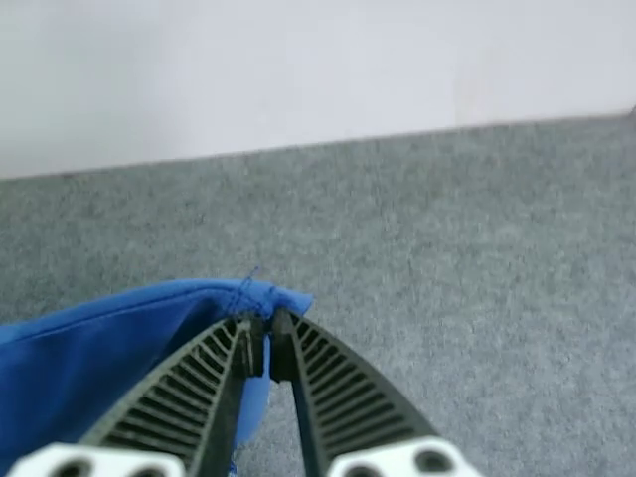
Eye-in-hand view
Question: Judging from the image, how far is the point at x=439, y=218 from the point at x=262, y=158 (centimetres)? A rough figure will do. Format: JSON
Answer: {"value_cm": 21}

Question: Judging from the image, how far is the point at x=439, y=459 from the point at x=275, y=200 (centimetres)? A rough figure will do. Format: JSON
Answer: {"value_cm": 42}

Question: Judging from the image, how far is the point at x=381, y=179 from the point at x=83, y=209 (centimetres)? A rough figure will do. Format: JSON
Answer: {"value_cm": 33}

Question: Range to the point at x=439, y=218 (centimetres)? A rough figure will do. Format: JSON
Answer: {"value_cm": 46}

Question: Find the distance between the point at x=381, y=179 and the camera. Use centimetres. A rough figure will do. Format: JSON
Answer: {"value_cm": 49}

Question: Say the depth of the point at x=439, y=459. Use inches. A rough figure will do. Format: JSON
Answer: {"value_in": 3}

